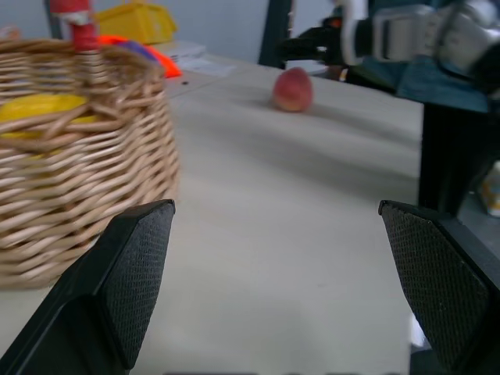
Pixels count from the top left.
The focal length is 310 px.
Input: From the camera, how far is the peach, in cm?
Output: The estimated depth of the peach from the camera is 48.7 centimeters.
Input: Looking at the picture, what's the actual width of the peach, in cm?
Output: The true width of the peach is 6.4 centimeters.
